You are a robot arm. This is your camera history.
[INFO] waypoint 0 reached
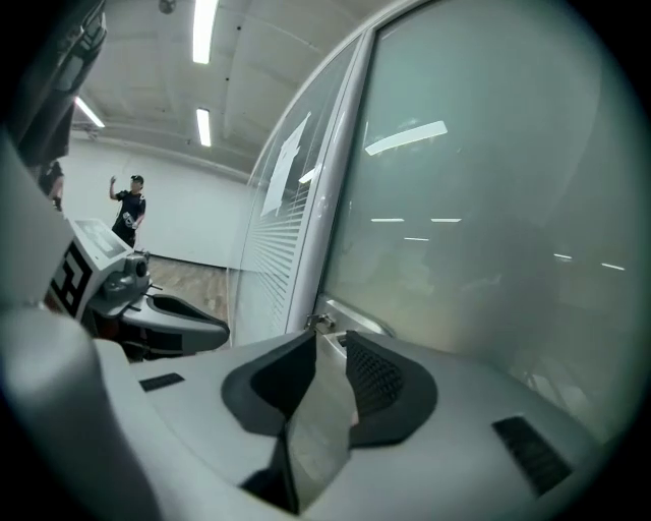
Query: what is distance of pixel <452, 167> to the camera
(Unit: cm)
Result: Estimated at 15.3 cm.
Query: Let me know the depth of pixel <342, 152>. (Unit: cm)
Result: 31.1 cm from the camera.
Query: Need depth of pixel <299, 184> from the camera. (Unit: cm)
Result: The depth is 46.8 cm.
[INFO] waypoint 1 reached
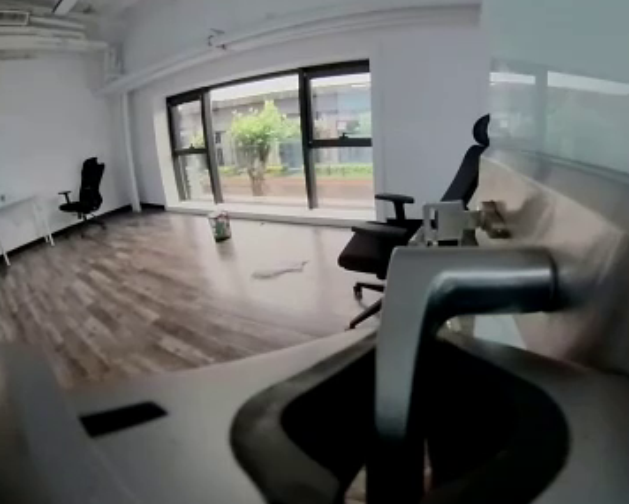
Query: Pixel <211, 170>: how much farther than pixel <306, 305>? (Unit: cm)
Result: About 222.4 cm.
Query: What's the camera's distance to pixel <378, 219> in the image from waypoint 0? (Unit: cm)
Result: Estimated at 24.6 cm.
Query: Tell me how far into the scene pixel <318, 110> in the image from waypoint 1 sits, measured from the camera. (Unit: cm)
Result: It's roughly 289.7 cm from the lens.
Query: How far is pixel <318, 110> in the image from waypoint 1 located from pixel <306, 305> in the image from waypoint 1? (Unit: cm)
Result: 225.9 cm
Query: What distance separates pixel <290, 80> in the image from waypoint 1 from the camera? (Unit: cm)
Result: 289.1 cm.
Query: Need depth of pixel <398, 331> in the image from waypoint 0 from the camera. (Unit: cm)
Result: About 18.5 cm.
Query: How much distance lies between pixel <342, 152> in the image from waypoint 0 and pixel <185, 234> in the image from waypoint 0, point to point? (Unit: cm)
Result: Approximately 544.0 cm.
